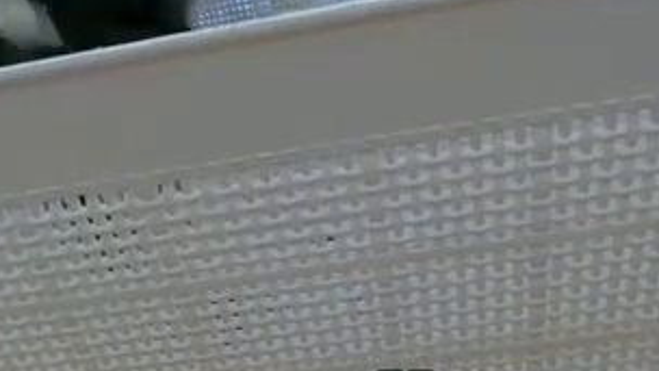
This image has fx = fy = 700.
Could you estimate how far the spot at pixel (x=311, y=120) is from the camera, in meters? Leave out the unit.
0.13
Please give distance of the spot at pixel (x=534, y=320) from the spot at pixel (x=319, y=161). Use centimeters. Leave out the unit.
6
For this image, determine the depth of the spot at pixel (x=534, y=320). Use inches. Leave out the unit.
6
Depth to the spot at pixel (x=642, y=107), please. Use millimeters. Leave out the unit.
124
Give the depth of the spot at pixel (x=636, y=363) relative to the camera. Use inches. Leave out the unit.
6
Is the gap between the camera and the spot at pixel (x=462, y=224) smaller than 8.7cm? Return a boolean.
false
